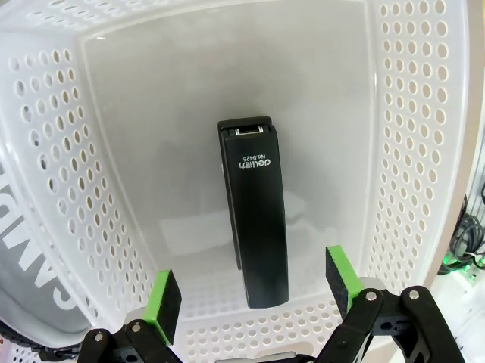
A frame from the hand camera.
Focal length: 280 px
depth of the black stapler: 149 mm
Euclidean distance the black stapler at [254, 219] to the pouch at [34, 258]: 155 mm
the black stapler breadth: 30 mm
